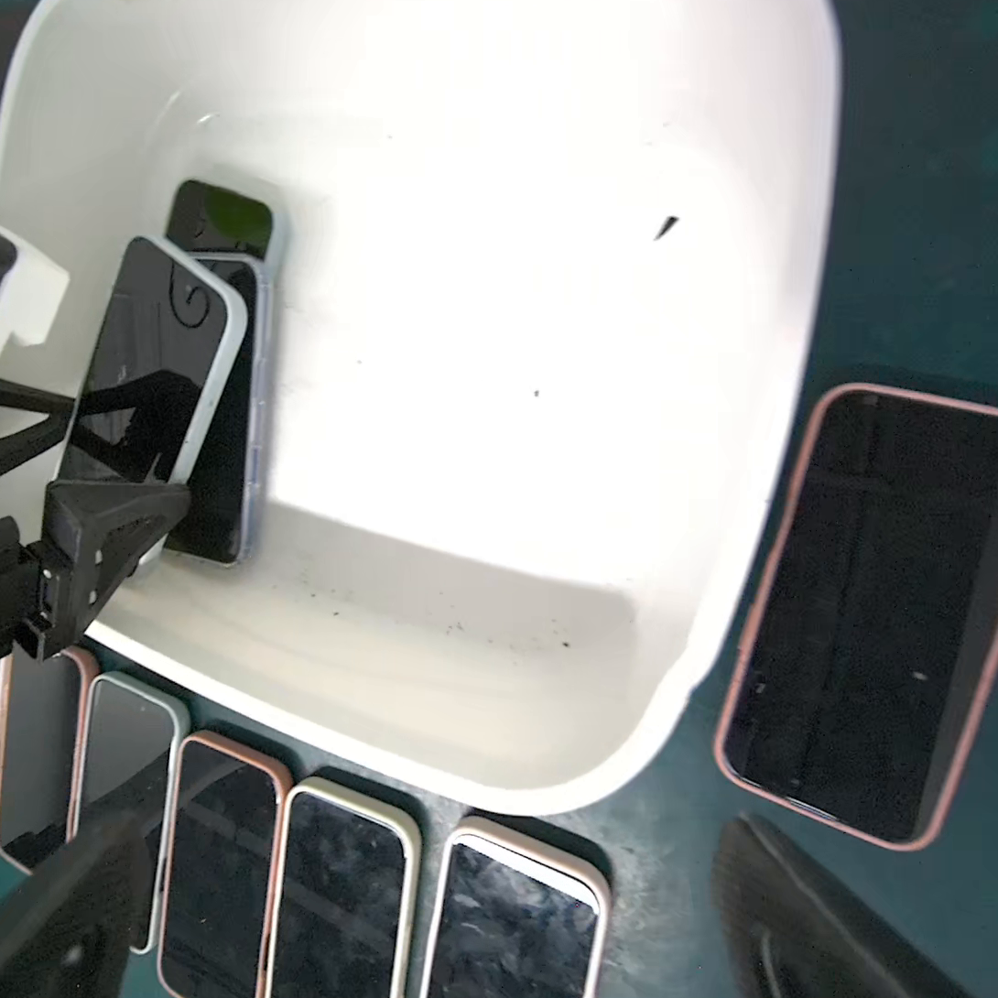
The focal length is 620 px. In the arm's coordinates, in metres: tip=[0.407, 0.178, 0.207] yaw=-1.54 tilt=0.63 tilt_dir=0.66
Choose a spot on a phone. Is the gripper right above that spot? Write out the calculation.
Phone: pixel (148, 352)
Going straight down, the gripper lands at: (588, 647)
Offset right in the image ≈ -0.205 m
Offset up in the image ≈ 0.129 m
Image right, in the arm's axes = (cos(yaw), sin(yaw)) = (cos(-1.54), sin(-1.54)) = (0.031, -1.000)
Image up, in the arm's axes = (-sin(yaw), cos(yaw)) = (1.000, 0.031)
Move = offset right * image right + offset up * image up = -0.205 * (0.031, -1.000) + 0.129 * (1.000, 0.031) = (0.123, 0.209) m
New position = tip + move = (0.407, 0.178) + (0.123, 0.209) = (0.530, 0.387) m
Length of the move = sqrt(0.123^2 + 0.209^2) = 0.243 m
Lined up (within 0.02 m)? 0.243 >= 0.02, so no
